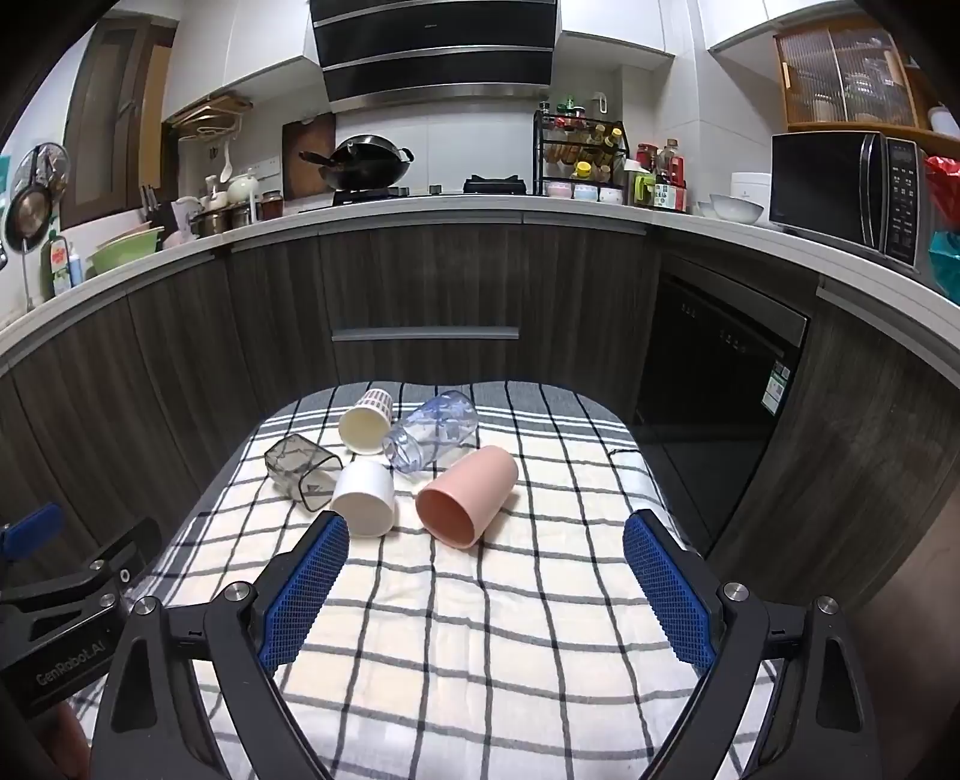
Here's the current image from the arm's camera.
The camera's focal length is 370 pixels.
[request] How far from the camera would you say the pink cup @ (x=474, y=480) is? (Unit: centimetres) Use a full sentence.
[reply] Seen from the camera, the pink cup @ (x=474, y=480) lies at a depth of 35.5 cm.
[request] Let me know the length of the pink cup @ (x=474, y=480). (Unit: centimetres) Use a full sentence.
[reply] The true length of the pink cup @ (x=474, y=480), not its pixel size, is 11.7 cm.
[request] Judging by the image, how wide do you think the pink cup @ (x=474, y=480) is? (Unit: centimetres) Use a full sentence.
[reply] The span of the pink cup @ (x=474, y=480) from edge to edge is 6.6 cm.
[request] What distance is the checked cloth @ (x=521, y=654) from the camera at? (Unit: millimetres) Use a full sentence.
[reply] Along the camera's viewing axis, the checked cloth @ (x=521, y=654) is 257 mm out.
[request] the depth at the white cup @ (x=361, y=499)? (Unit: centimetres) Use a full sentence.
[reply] The white cup @ (x=361, y=499) has a depth from the camera of 33.9 cm.
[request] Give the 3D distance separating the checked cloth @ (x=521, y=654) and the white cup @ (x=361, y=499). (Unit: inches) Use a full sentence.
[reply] The checked cloth @ (x=521, y=654) and the white cup @ (x=361, y=499) sit about 8.1 in from each other.
